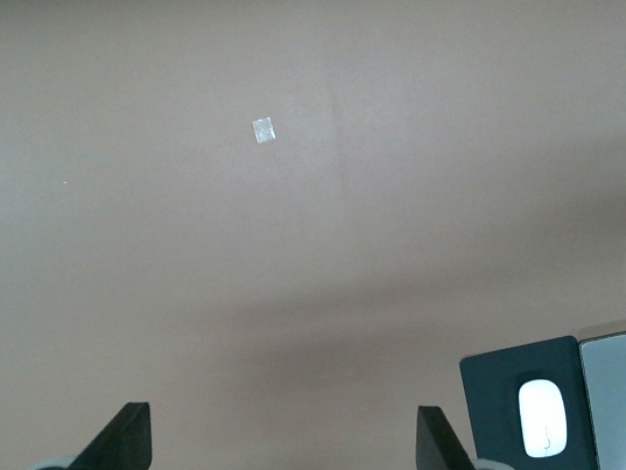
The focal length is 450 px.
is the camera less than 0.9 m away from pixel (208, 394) yes
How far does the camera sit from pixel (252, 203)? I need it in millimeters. 609 mm
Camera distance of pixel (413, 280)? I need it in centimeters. 61.3 cm
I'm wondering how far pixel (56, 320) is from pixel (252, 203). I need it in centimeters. 32.6 cm
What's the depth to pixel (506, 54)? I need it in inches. 22.8 in
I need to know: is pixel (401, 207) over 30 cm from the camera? yes
